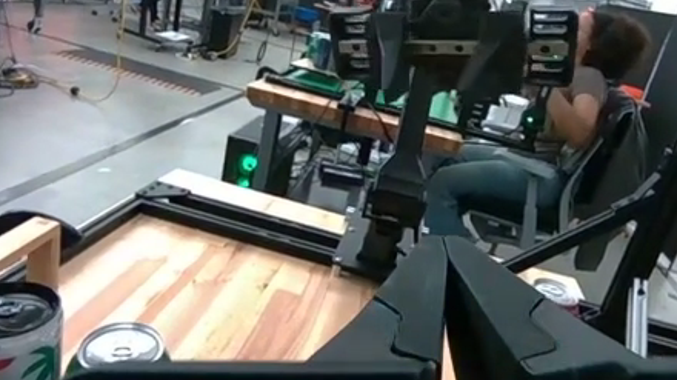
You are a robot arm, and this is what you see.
Question: Depth estimate for the spot at (480, 366), please. In centimeters, please.
Answer: 7.4

Question: Depth estimate for the spot at (96, 37), please. In centimeters, please.
Answer: 514.0

Question: Depth estimate for the spot at (462, 22), please. In centimeters, please.
Answer: 35.3

Question: Depth estimate for the spot at (20, 3), please. In centimeters, please.
Answer: 510.7

